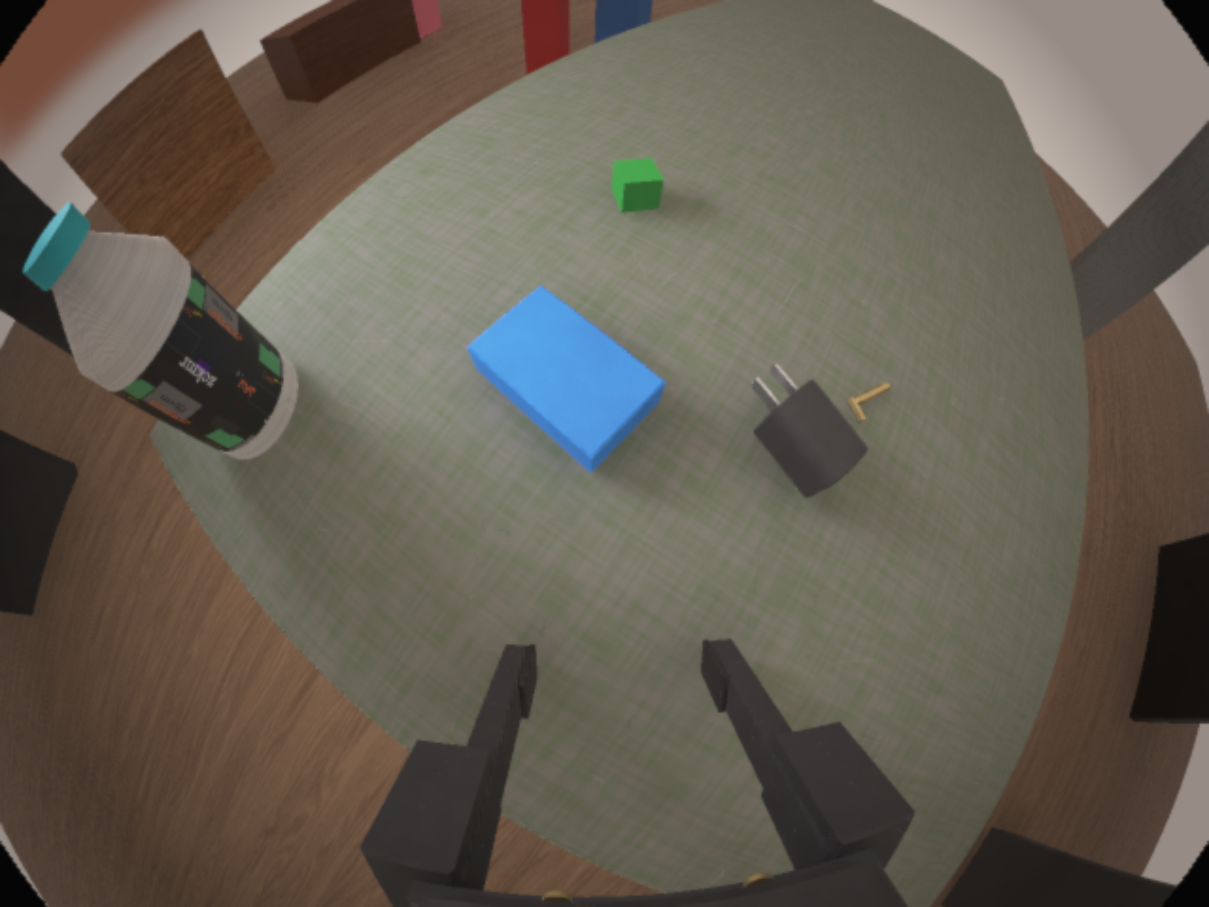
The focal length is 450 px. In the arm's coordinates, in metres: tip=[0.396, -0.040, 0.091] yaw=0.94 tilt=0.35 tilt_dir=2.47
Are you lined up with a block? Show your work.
Block: at (567, 376)
Going straight down, the gripper lands at: (618, 657)
Offset right in the image ~ -0.020 m
Offset up in the image ~ 0.114 m
Image right, in the arm's axes = (cos(yaw), sin(yaw)) = (cos(0.94), sin(0.94)) = (0.590, 0.808)
Image up, in the arm's axes = (-sin(yaw), cos(yaw)) = (-0.808, 0.590)
Move = offset right * image right + offset up * image up = -0.020 * (0.590, 0.808) + 0.114 * (-0.808, 0.590) = (-0.104, 0.051) m
Goal = tip + move = (0.396, -0.040) + (-0.104, 0.051) = (0.292, 0.011) m
Length of the move = sqrt((-0.104)**2 + 0.051**2) = 0.116 m
Lined up (within 0.02 m)? 0.116 >= 0.02, so no
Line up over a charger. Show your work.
Charger: at (807, 435)
Going straight down, the gripper lands at: (618, 657)
Offset right in the image ~ 0.075 m
Offset up in the image ~ 0.085 m
Image right, in the arm's axes = (cos(yaw), sin(yaw)) = (cos(0.94), sin(0.94)) = (0.590, 0.808)
Image up, in the arm's axes = (-sin(yaw), cos(yaw)) = (-0.808, 0.590)
Move = offset right * image right + offset up * image up = 0.075 * (0.590, 0.808) + 0.085 * (-0.808, 0.590) = (-0.024, 0.111) m
Goal = tip + move = (0.396, -0.040) + (-0.024, 0.111) = (0.372, 0.071) m
Length of the move = sqrt((-0.024)**2 + 0.111**2) = 0.114 m
Lined up to begin with (within 0.02 m)? 0.114 >= 0.02, so no
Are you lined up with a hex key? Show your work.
Hex key: at (866, 397)
Going straight down, the gripper lands at: (618, 657)
Offset right in the image ~ 0.135 m
Offset up in the image ~ 0.117 m
Image right, in the arm's axes = (cos(yaw), sin(yaw)) = (cos(0.94), sin(0.94)) = (0.590, 0.808)
Image up, in the arm's axes = (-sin(yaw), cos(yaw)) = (-0.808, 0.590)
Move = offset right * image right + offset up * image up = 0.135 * (0.590, 0.808) + 0.117 * (-0.808, 0.590) = (-0.015, 0.178) m
Goal = tip + move = (0.396, -0.040) + (-0.015, 0.178) = (0.381, 0.138) m
Length of the move = sqrt((-0.015)**2 + 0.178**2) = 0.179 m
Lined up (within 0.02 m)? 0.179 >= 0.02, so no
